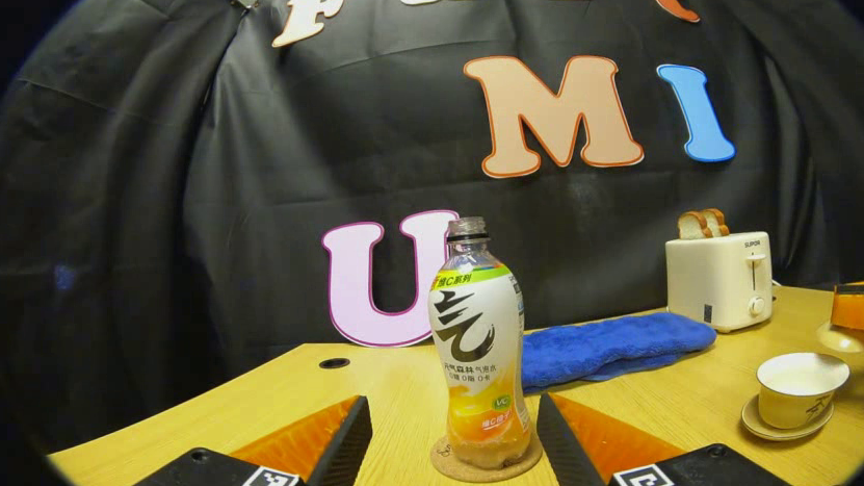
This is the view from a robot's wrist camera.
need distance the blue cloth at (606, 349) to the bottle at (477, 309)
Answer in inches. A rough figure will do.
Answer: 11
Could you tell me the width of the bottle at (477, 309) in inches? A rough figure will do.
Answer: 2
